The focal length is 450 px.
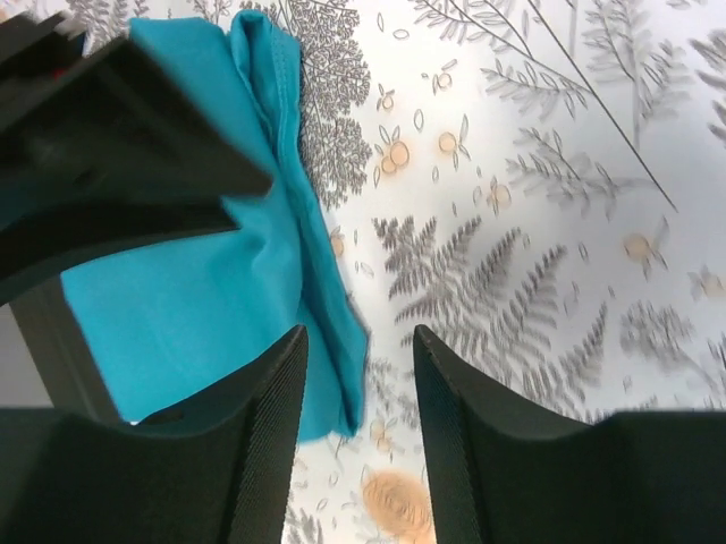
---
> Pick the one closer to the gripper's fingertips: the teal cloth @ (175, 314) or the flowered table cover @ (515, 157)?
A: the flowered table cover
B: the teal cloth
A
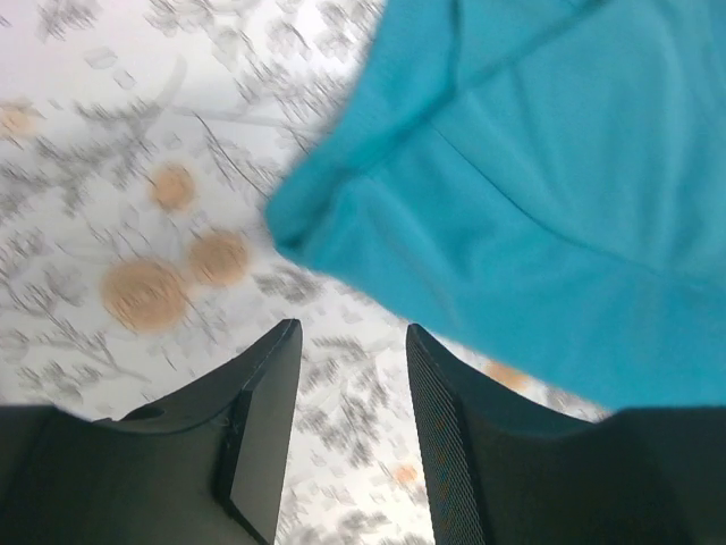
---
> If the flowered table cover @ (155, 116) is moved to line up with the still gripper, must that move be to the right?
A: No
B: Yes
B
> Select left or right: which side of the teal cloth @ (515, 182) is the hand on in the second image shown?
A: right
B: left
B
